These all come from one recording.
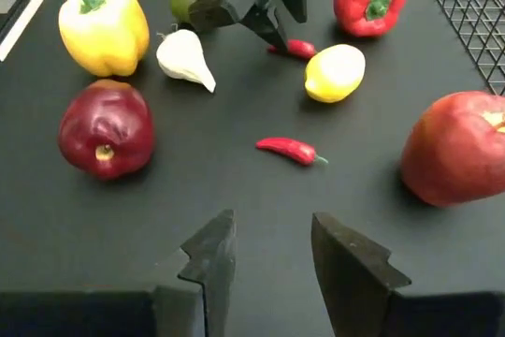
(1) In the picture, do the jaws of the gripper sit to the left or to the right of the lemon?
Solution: Left.
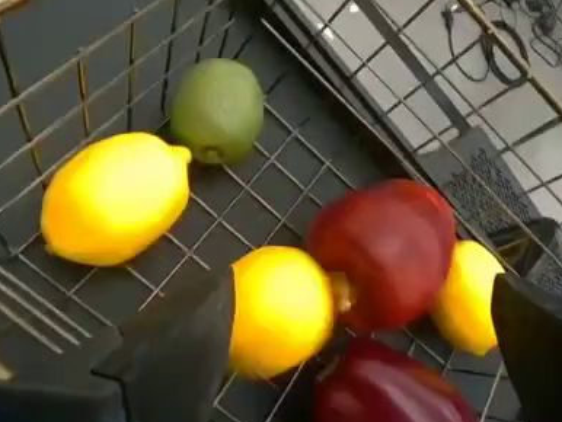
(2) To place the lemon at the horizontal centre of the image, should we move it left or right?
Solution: Right.
